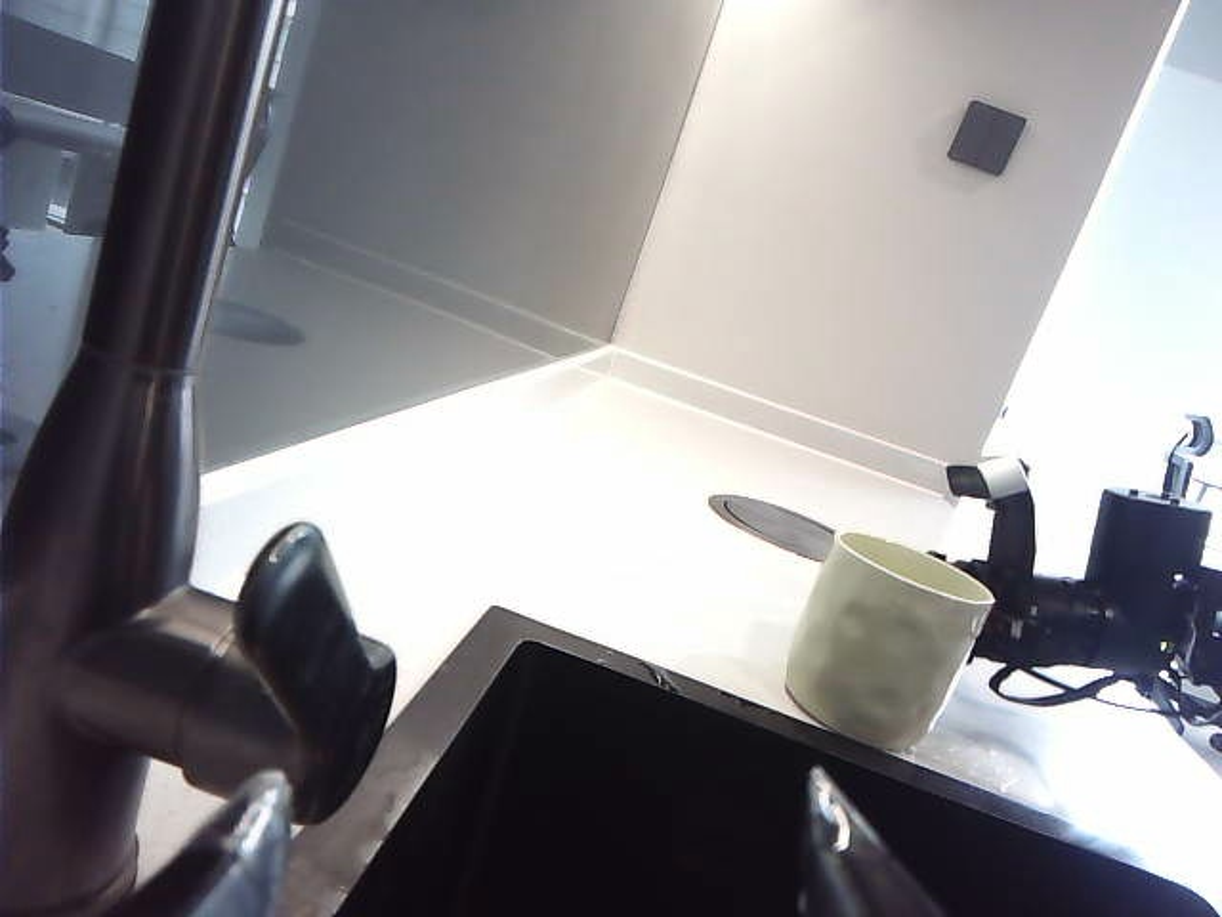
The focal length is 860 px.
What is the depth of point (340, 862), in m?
0.259
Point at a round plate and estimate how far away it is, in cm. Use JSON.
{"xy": [774, 526], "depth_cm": 84.0}
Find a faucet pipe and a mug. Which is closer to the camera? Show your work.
Faucet pipe: pixel (134, 383), depth ~ 18.6 cm
Mug: pixel (888, 640), depth ~ 45.5 cm
Compare the depths: 18.6 < 45.5
Closer: faucet pipe
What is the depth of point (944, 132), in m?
1.227
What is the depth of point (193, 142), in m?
0.177
